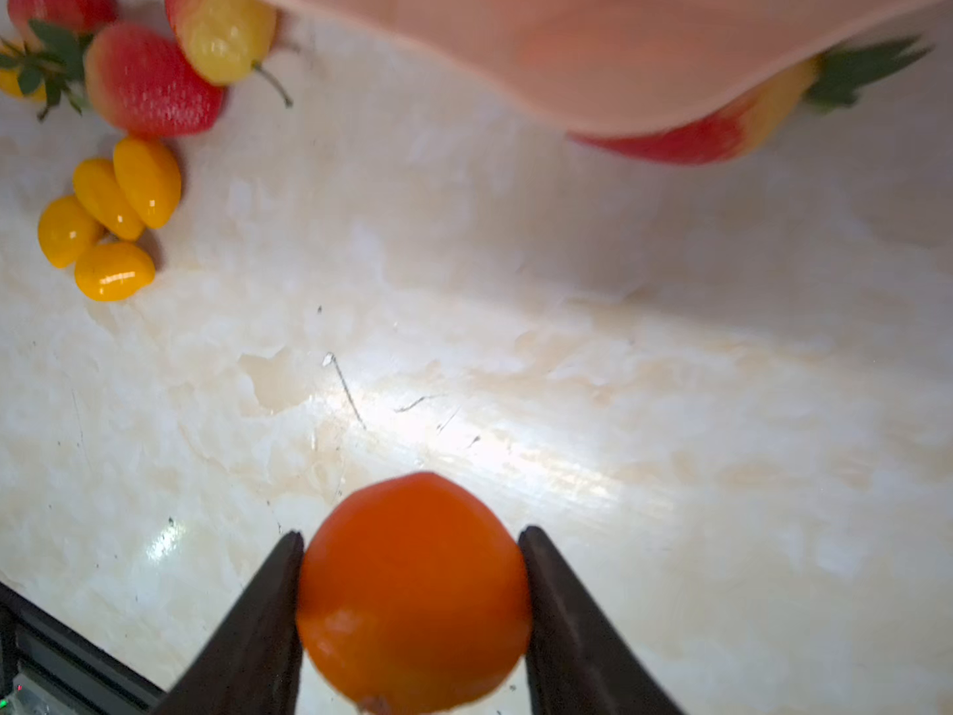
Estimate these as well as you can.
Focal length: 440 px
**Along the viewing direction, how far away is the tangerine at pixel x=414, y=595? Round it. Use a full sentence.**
The distance between the lens and the tangerine at pixel x=414, y=595 is 0.07 meters.

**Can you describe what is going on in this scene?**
A gripper with dark fingers is holding a round orange object above a pale, marbled surface with some scratches and stains. Several red and yellow fruit-like items and a cluster of small yellow oval pieces lie towards the top left. A blurry pinkish shape hangs across the top, partly covering another red and yellow item with green leaves.

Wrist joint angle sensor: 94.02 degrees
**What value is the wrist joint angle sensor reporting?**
The wrist joint angle sensor reports 94.02 degrees.

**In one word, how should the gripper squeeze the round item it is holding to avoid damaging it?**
Gently

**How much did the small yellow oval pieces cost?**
The photo can't show what they cost, so I can't tell.

